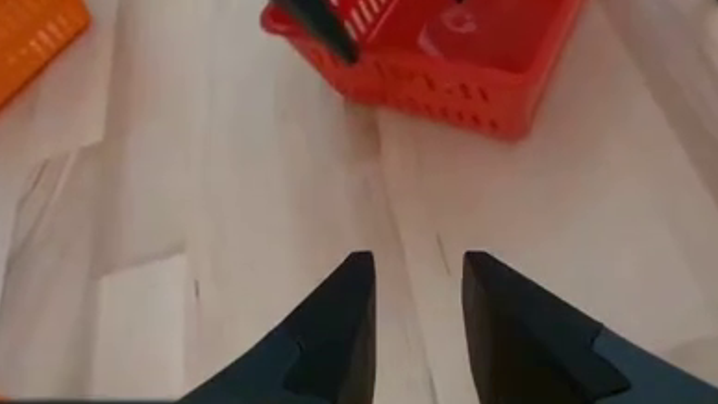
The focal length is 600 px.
**camera to the surface at (x=606, y=76) distance pls**
Roughly 24.8 cm.

**How far do you reckon the surface at (x=393, y=158) is from the surface at (x=606, y=76)?**
Roughly 9.6 cm.

**Compute the depth of the surface at (x=106, y=88) in camera coordinates.**
Roughly 33.1 cm.

**Find which of the surface at (x=524, y=169) and the surface at (x=452, y=25) lies farther from the camera.**
The surface at (x=452, y=25).

**Give the depth of the surface at (x=126, y=195) relative to the camera.**
Roughly 28.7 cm.

